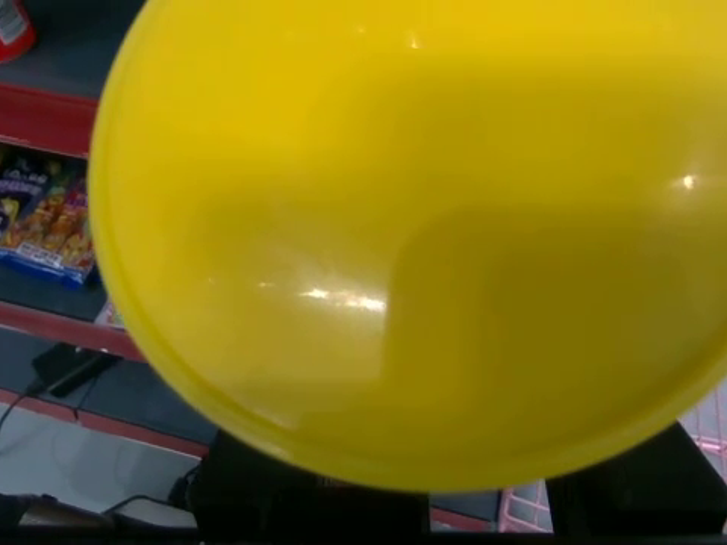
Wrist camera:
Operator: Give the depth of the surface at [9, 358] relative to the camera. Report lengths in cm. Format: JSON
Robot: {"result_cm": 111.2}
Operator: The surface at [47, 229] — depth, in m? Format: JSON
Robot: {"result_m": 0.771}
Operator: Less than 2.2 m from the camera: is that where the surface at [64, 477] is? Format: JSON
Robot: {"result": true}
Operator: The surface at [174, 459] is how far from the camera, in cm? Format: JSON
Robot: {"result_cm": 109.1}
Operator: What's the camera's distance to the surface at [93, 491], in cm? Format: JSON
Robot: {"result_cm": 107.8}
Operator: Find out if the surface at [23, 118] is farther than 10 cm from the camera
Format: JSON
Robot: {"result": true}
